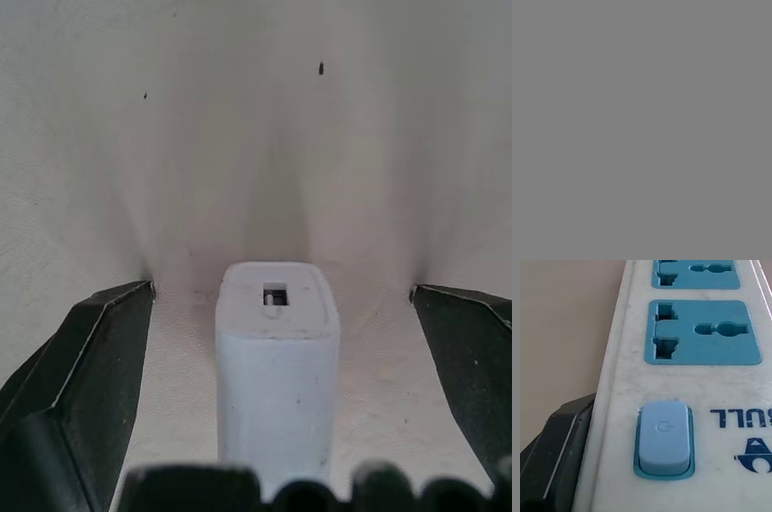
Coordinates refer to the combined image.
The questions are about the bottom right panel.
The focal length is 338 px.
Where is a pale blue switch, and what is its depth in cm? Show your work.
Position in the image: (665, 439)
Edge pixels: (638, 438), (690, 438)
Size in pixels = 690 - 638 = 52 px
Real size: about 1.1 cm
Depth = focal length * real size / size in pixels = 338 * 1.1 / 52 = 7.2 cm
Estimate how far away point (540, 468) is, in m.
0.06
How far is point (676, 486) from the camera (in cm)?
6.7
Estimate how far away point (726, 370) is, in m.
0.09
